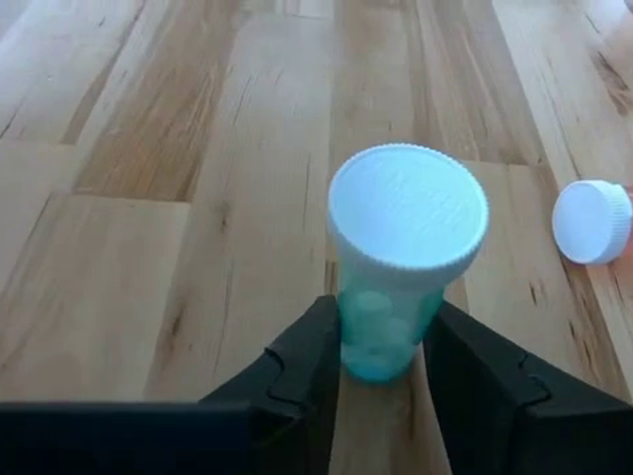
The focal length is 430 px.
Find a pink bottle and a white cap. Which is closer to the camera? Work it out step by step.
Pink bottle: at (617, 220), depth ≈ 12.6 cm
White cap: at (407, 198), depth ≈ 7.1 cm
Comparison: 7.1 < 12.6
Closer: white cap
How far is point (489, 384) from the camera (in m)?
0.068
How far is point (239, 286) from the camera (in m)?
0.126
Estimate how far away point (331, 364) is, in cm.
8.0
